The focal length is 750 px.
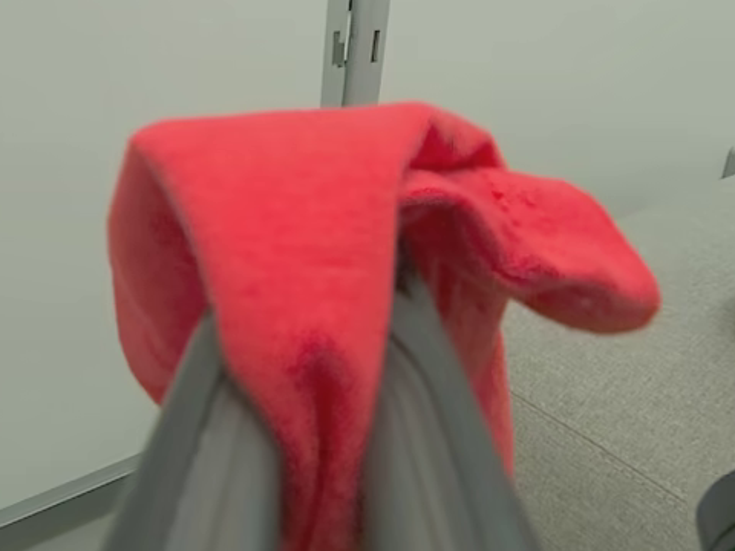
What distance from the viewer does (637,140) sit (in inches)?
49.00

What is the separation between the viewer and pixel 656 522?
1.539 ft

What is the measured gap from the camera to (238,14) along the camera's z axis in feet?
2.26

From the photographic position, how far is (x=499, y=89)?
0.98 metres

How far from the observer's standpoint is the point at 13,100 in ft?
1.92

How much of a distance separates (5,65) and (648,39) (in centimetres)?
94.4

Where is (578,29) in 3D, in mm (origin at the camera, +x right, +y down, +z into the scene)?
(288, -339, 1028)

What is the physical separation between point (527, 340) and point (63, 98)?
0.43 m

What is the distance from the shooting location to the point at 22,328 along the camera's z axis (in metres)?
0.68

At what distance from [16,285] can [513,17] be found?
668 mm

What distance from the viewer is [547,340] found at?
1.886 ft

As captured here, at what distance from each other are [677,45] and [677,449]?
2.996 feet

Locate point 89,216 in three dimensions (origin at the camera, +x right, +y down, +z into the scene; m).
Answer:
(-0.258, -0.055, 0.674)

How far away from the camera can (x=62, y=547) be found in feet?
2.63

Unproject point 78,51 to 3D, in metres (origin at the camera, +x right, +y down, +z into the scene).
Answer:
(-0.246, -0.191, 0.604)

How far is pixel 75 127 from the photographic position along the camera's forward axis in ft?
2.07
